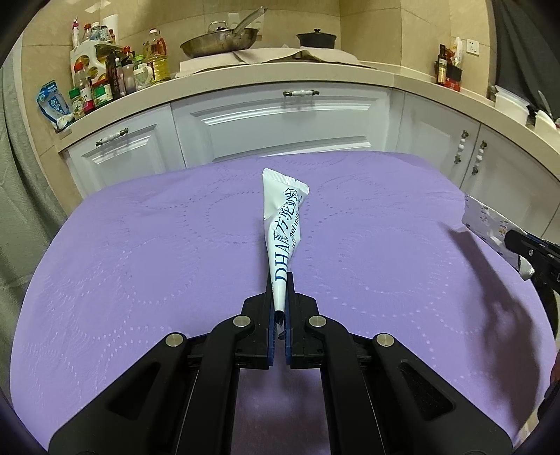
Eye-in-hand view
Input: Depth estimate for the white milk-powder sachet at (283, 224), please. Answer in metres.
Output: 0.136
Input: From the camera, how far is point (317, 131) in metres?
Output: 0.708
Input: How far into the scene is point (279, 393), counting from the camera in metres?
Output: 0.119
Input: Say whether point (294, 131) is located less than 0.3 m from the camera that shot this. Return a boolean.
Output: false
Input: Does point (357, 117) sit beyond the 0.5 m mark from the camera? Return a boolean.
Output: true
Input: How far away from the viewer does point (140, 127) sit in metres?
Output: 0.486
